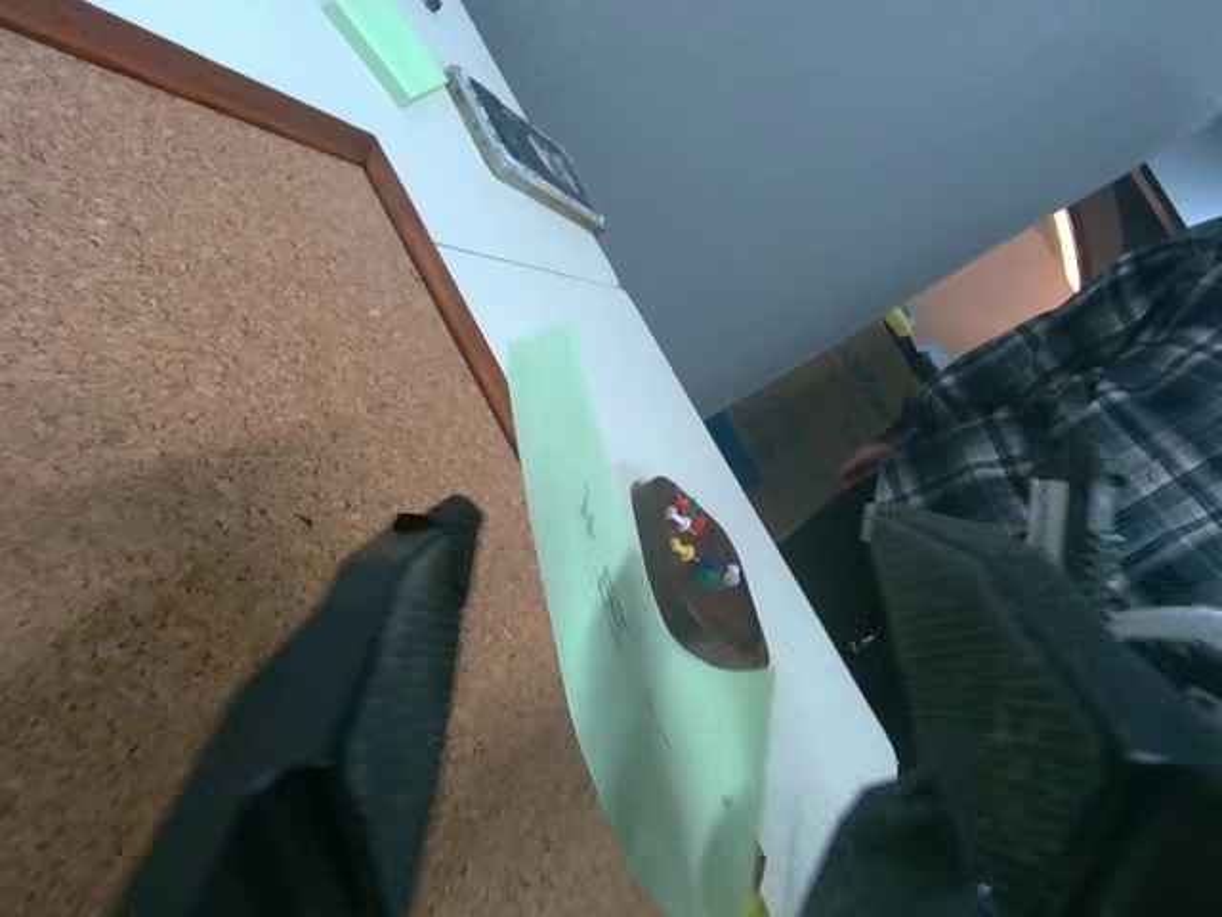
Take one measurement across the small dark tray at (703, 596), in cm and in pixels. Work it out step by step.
True span ≈ 10.3 cm
Endpoints: (664, 479), (727, 669)
Span in pixels = √((727 − 664)² + (669 − 479)²) = 200 px
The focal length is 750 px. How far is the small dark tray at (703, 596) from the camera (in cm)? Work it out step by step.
Distance = focal length × true span ÷ span in pixels = 750 × 10.3 ÷ 200 = 38.6 cm
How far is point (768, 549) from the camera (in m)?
0.66
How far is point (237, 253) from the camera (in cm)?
18.6
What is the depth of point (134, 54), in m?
0.19
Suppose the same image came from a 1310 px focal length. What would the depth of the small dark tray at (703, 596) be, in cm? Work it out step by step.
Distance = focal length × true span ÷ span in pixels = 1310 × 10.3 ÷ 200 = 67.5 cm
